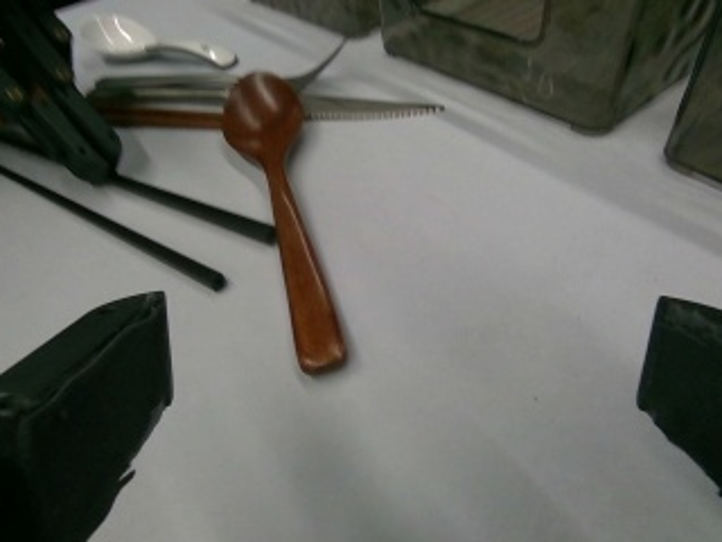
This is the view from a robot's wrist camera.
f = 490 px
Q: Taking 4 in as the threshold, is the spot at (x=657, y=159) beyond it from the camera? Reply YES or NO.
A: YES
Q: The spot at (x=630, y=89) — depth (inches)? Roughly is fine.
A: 8 in
Q: Given 7 in, is the spot at (x=463, y=44) nearer the camera than that? Reply YES or NO.
A: NO
Q: please estimate depth for the spot at (x=310, y=141)
In inches, please. Roughly is fine.
A: 10 in
Q: which is nearer, the spot at (x=113, y=114) or the spot at (x=215, y=170)
A: The spot at (x=215, y=170)
